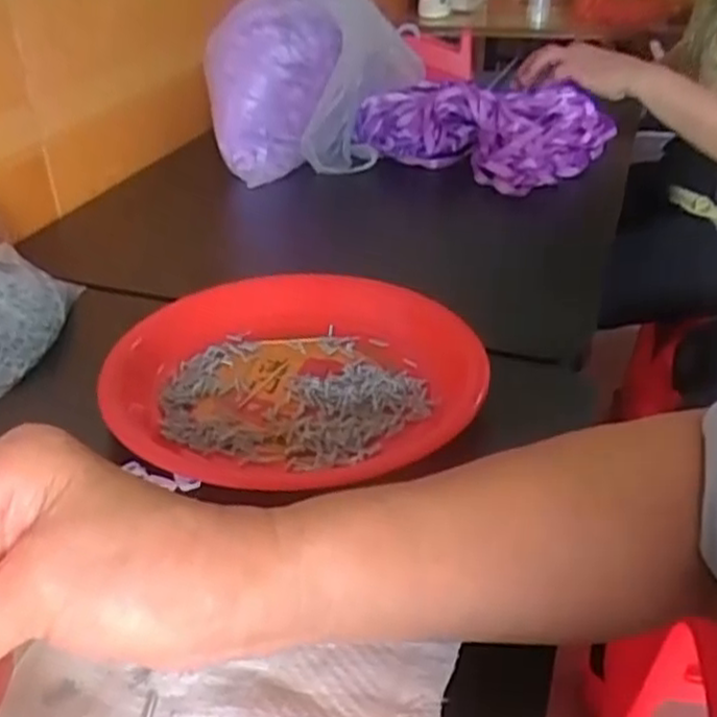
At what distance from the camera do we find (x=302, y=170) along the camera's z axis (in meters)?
0.846

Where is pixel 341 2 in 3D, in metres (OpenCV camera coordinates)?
(-0.016, -0.329, 0.742)

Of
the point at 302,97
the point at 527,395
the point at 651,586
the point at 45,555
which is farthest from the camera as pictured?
the point at 302,97

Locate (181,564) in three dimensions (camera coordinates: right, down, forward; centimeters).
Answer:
(-5.2, 6.0, 23.1)

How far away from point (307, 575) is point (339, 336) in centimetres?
31.6

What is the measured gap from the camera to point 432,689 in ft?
1.036

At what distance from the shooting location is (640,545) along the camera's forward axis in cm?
31.1

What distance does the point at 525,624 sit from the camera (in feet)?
1.010

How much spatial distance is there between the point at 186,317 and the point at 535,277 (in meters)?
0.497

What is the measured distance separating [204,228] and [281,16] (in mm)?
242

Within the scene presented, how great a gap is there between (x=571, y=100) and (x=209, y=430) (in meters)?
0.664

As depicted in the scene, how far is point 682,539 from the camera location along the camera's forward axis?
1.034ft

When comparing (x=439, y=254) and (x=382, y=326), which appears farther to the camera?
(x=439, y=254)

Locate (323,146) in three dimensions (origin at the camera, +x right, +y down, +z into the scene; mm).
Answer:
(-41, -240, 908)

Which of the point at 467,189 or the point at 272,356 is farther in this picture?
the point at 467,189

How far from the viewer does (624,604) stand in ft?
1.029

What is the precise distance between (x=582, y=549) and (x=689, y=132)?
35.09 inches

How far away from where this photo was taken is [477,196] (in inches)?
32.48

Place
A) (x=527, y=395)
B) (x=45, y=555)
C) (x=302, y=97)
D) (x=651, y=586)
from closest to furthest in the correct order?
1. (x=45, y=555)
2. (x=651, y=586)
3. (x=527, y=395)
4. (x=302, y=97)

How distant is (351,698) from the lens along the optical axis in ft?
1.022

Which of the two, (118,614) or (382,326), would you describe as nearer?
(118,614)

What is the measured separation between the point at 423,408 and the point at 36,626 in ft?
0.993

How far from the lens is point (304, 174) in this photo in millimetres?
845
